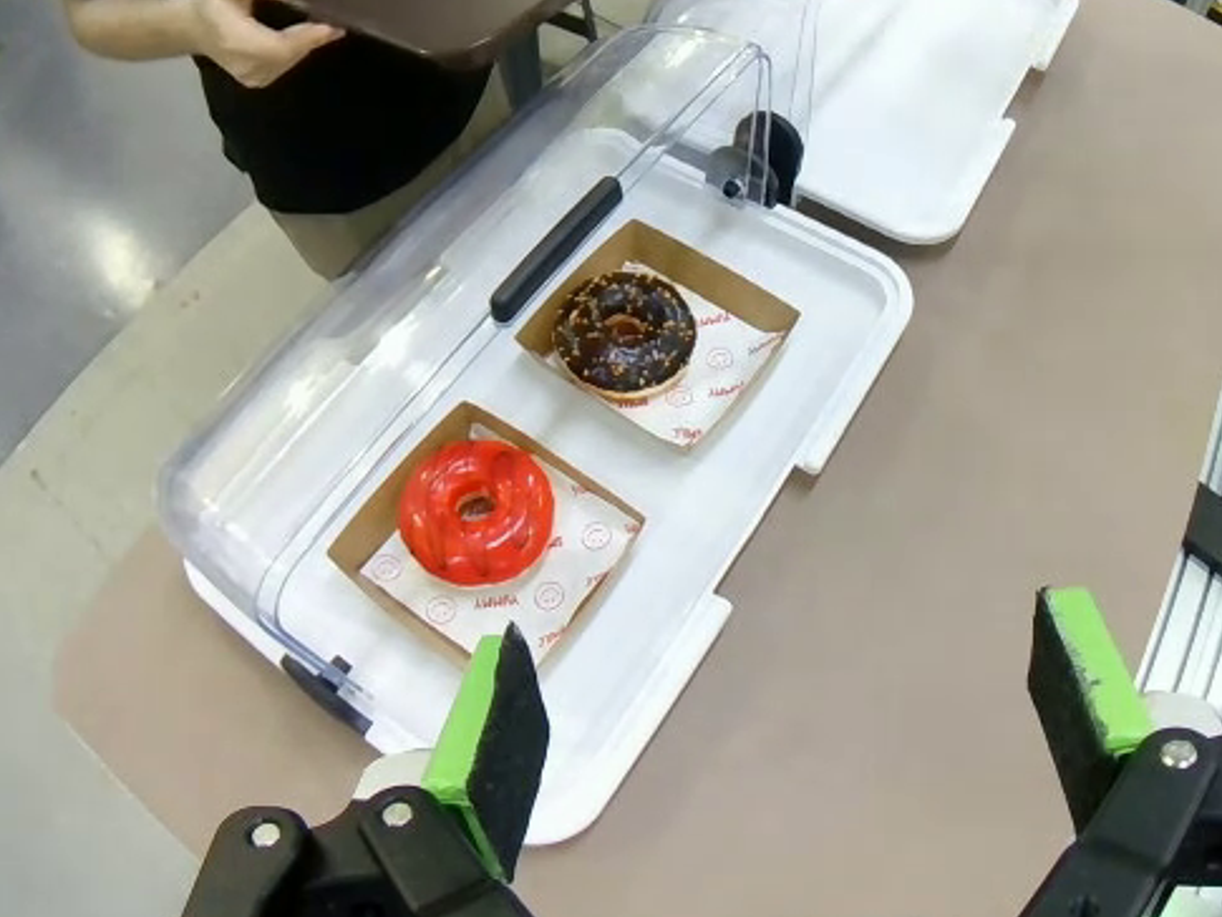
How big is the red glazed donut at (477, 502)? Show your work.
Real size ≈ 9.0 cm
Edge pixels: (399, 513), (553, 513)
Size in the image = 553 - 399 = 154 px
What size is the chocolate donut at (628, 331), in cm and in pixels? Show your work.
Real size ≈ 9.2 cm
Edge pixels: (564, 303), (686, 364)
Size in the image = sqrt((686 - 564)^2 + (364 - 303)^2) = 136 px
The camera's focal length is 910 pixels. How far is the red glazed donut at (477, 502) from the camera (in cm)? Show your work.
Distance from the camera = focal length * real size / size in the image = 910 * 9.0 / 154 = 53.2 cm
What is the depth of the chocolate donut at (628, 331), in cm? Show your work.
Distance from the camera = focal length * real size / size in the image = 910 * 9.2 / 136 = 61.6 cm
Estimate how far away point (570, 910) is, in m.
0.426
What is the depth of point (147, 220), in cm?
164.0
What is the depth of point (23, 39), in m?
1.964
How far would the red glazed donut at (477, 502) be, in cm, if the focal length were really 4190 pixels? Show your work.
Distance from the camera = focal length * real size / size in the image = 4190 * 9.0 / 154 = 244.9 cm
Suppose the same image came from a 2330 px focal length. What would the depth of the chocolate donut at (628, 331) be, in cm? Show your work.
Distance from the camera = focal length * real size / size in the image = 2330 * 9.2 / 136 = 157.6 cm
